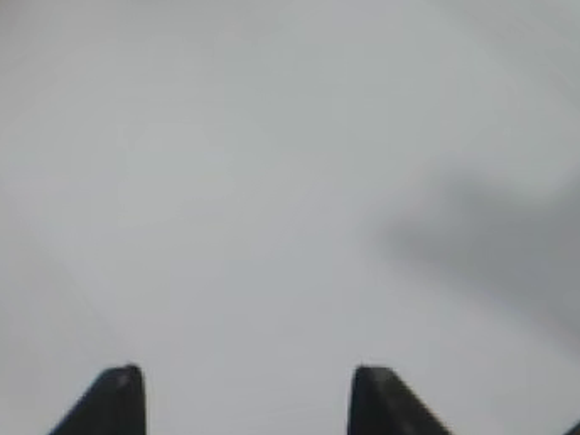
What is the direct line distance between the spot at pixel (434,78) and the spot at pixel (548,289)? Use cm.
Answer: Around 10.3 centimeters.
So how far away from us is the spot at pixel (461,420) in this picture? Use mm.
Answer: I'd say 278 millimeters.
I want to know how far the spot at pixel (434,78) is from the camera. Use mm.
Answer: I'd say 354 millimeters.
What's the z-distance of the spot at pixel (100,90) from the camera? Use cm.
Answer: 35.0 centimeters.
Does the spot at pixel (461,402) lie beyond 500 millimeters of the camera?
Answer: No
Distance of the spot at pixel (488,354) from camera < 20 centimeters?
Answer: No
